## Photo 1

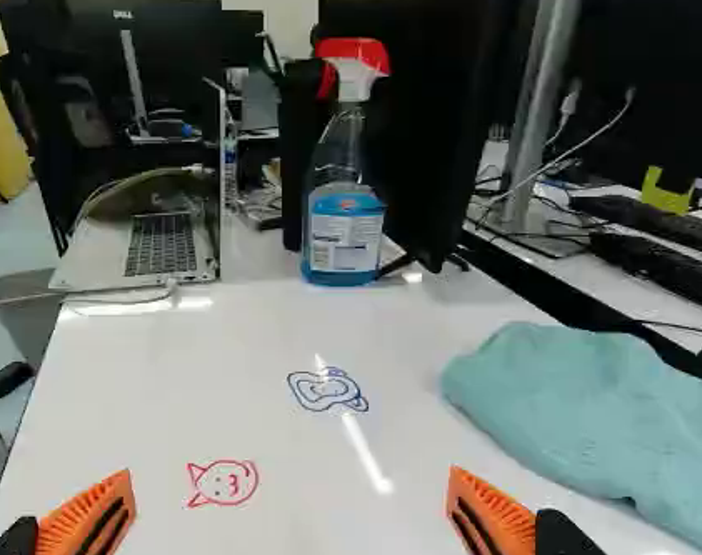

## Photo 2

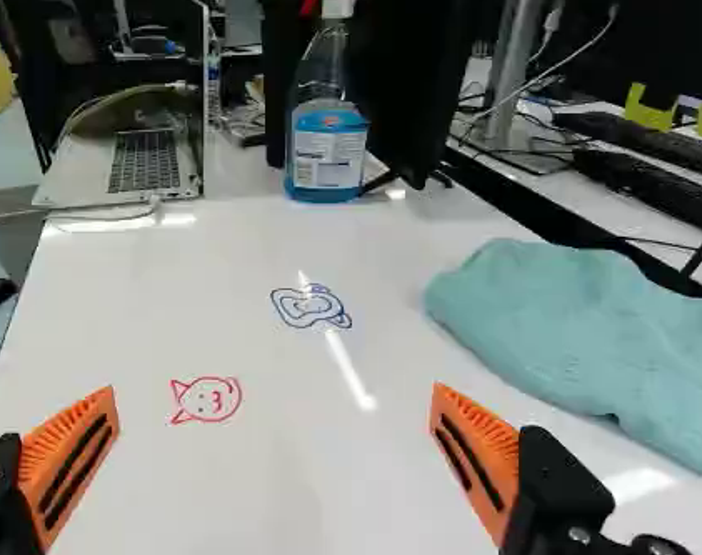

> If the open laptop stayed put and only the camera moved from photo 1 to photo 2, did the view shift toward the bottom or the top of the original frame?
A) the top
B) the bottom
B)
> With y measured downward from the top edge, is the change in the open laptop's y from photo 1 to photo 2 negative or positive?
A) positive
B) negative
B)
